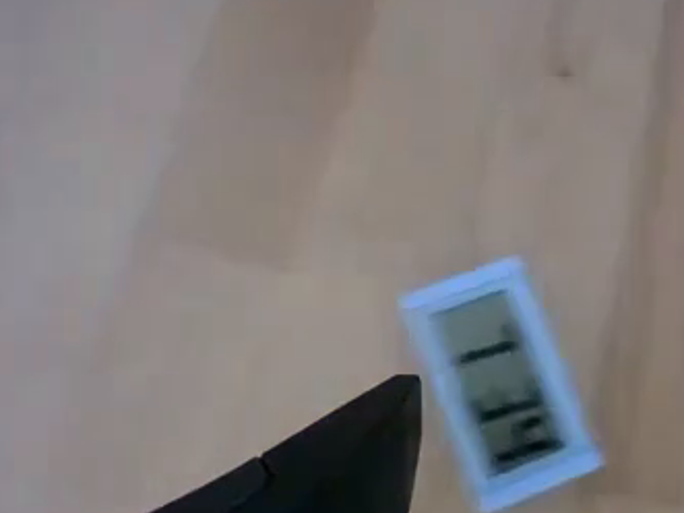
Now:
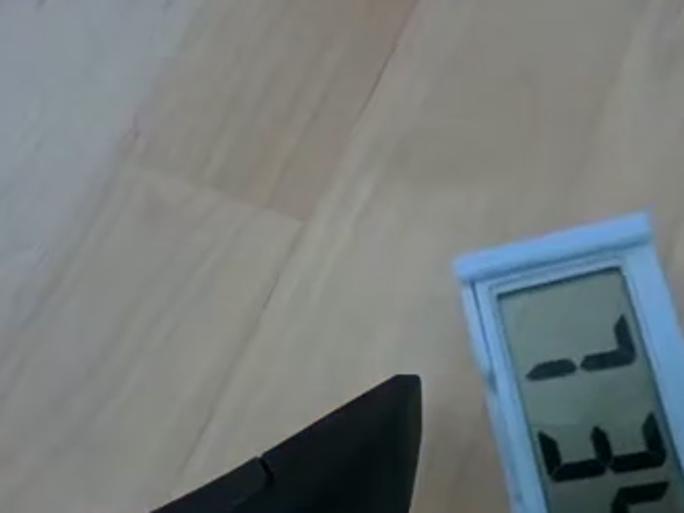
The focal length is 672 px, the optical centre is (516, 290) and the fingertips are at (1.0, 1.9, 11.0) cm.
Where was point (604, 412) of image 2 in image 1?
[504, 378]
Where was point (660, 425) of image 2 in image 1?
[537, 382]
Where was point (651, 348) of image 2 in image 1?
[527, 337]
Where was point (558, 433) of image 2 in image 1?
[480, 394]
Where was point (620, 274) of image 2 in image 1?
[505, 294]
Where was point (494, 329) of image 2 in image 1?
[432, 336]
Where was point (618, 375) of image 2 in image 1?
[509, 355]
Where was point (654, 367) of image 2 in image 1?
[529, 348]
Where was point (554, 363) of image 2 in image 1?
[472, 352]
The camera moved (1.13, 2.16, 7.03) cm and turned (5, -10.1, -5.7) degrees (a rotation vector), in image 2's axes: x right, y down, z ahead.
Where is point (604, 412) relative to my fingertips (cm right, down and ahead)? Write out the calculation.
In image 1: (504, 378)
Lens distortion: small
Without the rotation = (504, 378) rotated by (-5, 10.1, 5.7) degrees = (612, 444)
Parallax in y = 444 - 412 = 32 px
Pixels from centre = 444 - 290 = 154 px
Depth = (focal length * move down - pixels from centre * move ahead) / parallax = (672 * 2.16 - 154 * 7.03) / 32 = (1451.52 - 1082.62) / 32 = 368.9 / 32 = 11.5 cm
Right of the camera = (x - centre x) * depth / focal length = (604 - 516) * 11.5 / 672 = 1.5 cm
Down from the camera = (y - centre y) * depth / focal length = (412 - 290) * 11.5 / 672 = 2.1 cm
From the fingertips = (right, down, depth) - fingertips = (1.5, 2.1, 11.5) - (1.0, 1.9, 11.0) = (0.5, 0.2, 0.5) cm
Would closing now pinch that exact spot? maybe
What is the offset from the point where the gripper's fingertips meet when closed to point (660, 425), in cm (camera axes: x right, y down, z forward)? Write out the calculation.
In image 1: (537, 382)
Lens distortion: small
Without the rotation = (537, 382) rotated by (-5, 10.1, 5.7) degrees = (646, 453)
Parallax in y = 453 - 425 = 28 px
Pixels from centre = 453 - 290 = 163 px
Depth = (focal length * move down - pixels from centre * move ahead) / parallax = (672 * 2.16 - 163 * 7.03) / 28 = (1451.52 - 1145.89) / 28 = 305.63 / 28 = 10.9 cm
Right of the camera = (x - centre x) * depth / focal length = (660 - 516) * 10.9 / 672 = 2.3 cm
Down from the camera = (y - centre y) * depth / focal length = (425 - 290) * 10.9 / 672 = 2.2 cm
From the fingertips = (right, down, depth) - fingertips = (2.3, 2.2, 10.9) - (1.0, 1.9, 11.0) = (1.3, 0.3, -0.1) cm
Would closing now pinch that exact spot? yes
